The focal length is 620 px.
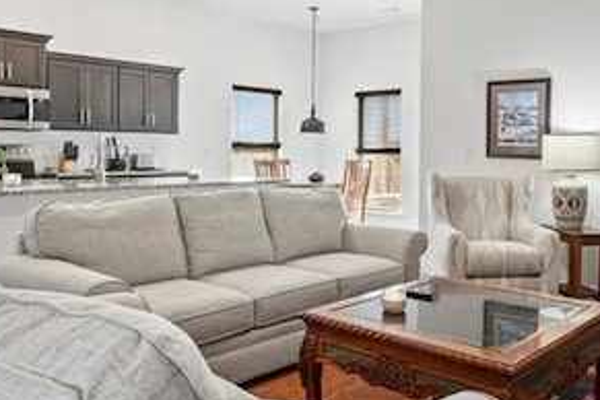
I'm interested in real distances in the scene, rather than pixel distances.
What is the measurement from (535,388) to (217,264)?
192 centimetres

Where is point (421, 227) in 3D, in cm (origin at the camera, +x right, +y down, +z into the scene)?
(131, 29, 643)

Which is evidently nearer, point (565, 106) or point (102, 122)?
point (565, 106)

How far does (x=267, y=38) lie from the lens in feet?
28.8

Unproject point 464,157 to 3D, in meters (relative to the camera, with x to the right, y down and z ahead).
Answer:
(1.49, -0.38, 5.35)

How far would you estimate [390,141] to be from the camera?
837cm

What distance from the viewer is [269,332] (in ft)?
10.2

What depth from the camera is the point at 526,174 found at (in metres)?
4.90

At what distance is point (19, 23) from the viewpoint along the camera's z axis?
666 cm

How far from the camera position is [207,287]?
313 centimetres

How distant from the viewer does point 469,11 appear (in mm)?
5191

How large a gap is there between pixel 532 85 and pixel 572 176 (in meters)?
0.82

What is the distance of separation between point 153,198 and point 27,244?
2.00 ft

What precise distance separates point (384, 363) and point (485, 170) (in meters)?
3.27

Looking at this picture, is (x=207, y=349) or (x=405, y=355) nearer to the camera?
(x=405, y=355)

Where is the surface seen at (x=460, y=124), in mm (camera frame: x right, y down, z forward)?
(1453, -674, 5349)

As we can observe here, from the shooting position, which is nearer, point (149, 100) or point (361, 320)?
point (361, 320)

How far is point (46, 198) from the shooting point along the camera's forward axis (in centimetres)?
462

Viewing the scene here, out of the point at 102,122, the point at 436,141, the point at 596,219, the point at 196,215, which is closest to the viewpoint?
the point at 196,215

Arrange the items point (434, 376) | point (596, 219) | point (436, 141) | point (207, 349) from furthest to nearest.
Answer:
point (436, 141) > point (596, 219) > point (207, 349) > point (434, 376)

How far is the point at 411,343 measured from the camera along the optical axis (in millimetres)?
2217

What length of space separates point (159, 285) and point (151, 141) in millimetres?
4790

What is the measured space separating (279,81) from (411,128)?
213cm
